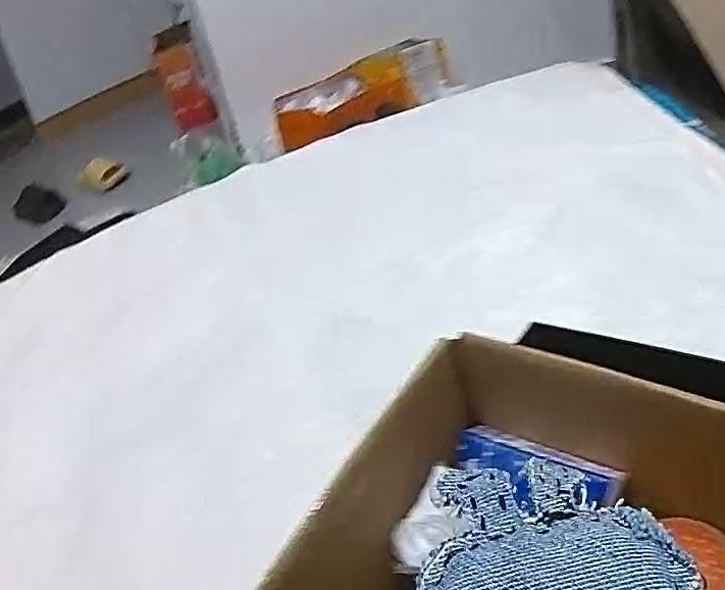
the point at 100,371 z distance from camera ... 55.5 centimetres
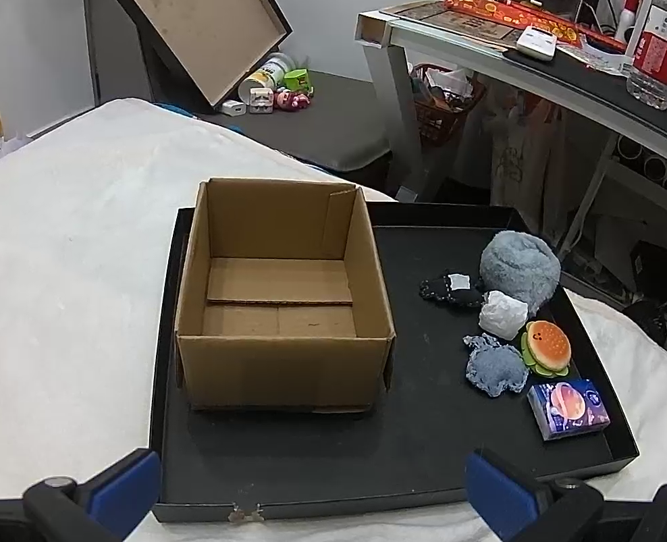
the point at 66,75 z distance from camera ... 153.1 centimetres
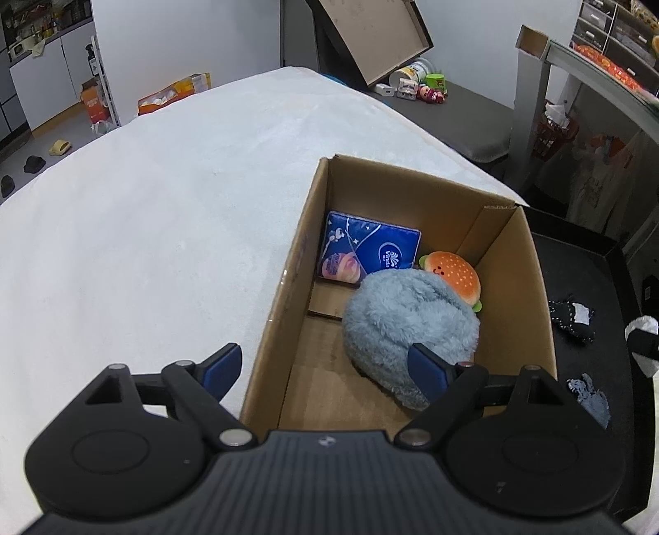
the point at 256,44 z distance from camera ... 118.2 centimetres
